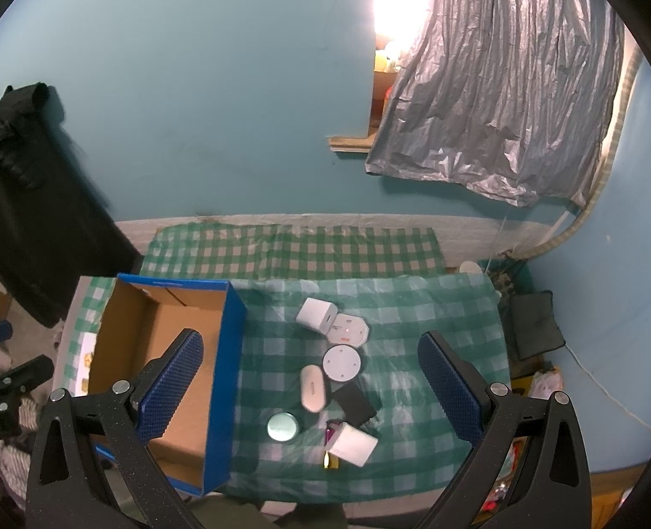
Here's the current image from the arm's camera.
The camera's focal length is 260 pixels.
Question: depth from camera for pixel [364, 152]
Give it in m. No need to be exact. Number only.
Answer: 0.67

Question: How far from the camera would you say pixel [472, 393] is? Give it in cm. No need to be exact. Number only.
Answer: 7

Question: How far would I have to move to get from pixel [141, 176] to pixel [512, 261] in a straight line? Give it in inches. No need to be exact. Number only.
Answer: 68

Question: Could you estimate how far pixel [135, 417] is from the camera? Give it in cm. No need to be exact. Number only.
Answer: 5

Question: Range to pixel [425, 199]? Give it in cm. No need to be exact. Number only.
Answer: 86

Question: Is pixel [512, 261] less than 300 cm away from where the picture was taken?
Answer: Yes.

